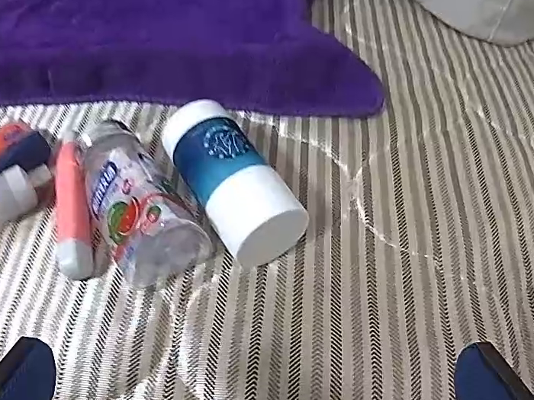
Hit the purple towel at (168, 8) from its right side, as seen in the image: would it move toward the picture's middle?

no

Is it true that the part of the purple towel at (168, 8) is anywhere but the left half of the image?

no

